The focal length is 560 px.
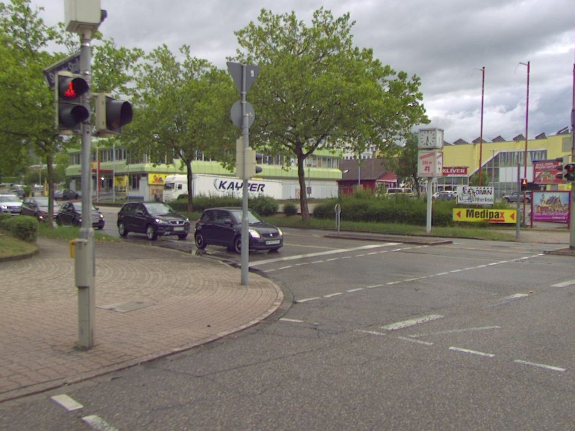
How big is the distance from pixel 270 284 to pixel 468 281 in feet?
13.8

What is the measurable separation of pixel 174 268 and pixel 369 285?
5084 millimetres

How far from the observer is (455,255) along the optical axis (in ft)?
57.3

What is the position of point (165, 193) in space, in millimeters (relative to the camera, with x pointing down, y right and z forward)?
(-2382, -13817, 61811)

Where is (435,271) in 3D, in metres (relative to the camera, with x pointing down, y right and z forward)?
(1.31, 3.59, 13.94)

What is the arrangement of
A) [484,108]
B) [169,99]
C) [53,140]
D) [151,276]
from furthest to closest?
[169,99], [484,108], [53,140], [151,276]

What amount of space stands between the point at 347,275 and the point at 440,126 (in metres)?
18.0

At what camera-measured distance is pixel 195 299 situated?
9.28m

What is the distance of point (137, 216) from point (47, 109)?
5.98 metres

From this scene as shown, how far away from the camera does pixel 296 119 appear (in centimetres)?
2972

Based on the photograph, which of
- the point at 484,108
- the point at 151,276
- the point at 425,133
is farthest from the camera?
the point at 484,108

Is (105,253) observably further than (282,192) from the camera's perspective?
No

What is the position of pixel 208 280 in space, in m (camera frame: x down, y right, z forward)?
(1.36, -1.71, 11.92)

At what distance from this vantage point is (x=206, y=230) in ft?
65.7

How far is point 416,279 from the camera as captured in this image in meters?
12.6

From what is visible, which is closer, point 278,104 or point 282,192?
point 278,104

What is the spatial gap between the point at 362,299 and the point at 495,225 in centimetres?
2438

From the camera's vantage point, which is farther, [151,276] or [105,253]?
[105,253]

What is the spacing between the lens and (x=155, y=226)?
23308mm

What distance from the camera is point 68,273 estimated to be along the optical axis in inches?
446

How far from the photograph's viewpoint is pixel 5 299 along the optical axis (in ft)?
26.3

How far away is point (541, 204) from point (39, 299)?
97.3 ft

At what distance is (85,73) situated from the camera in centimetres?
571
